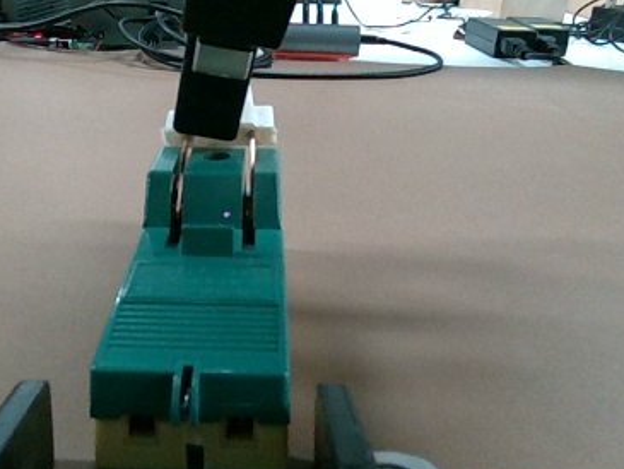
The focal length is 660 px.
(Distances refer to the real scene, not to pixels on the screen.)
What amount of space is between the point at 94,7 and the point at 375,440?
0.568 meters

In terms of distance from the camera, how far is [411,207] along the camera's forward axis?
308mm

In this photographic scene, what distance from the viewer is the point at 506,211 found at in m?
0.313

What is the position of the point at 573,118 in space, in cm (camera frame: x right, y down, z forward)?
(17.9, -8.0, 47.4)

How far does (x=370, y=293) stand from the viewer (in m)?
0.234

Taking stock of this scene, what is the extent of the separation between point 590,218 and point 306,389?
184mm

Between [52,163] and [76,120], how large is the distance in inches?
3.23

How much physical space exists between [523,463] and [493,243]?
0.125m

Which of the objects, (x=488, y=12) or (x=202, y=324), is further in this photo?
(x=488, y=12)

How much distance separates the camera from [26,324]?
0.201 m

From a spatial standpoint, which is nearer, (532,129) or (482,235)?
(482,235)

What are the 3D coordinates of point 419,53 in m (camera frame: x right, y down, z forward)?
(0.109, -0.185, 0.683)

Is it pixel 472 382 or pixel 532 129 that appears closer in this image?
pixel 472 382

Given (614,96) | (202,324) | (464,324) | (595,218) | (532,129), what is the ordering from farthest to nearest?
1. (614,96)
2. (532,129)
3. (595,218)
4. (464,324)
5. (202,324)

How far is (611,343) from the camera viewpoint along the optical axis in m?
0.217

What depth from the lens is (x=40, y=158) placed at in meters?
0.339

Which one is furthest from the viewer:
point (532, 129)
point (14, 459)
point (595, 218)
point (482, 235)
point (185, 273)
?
point (532, 129)

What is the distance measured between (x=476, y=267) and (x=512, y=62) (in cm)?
53.0

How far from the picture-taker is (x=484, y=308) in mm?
230

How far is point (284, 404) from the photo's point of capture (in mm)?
143

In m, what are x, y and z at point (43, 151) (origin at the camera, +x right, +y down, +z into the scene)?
(-0.148, -0.046, 0.351)

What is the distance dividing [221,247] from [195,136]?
0.053m

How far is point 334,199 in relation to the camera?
31.3 cm
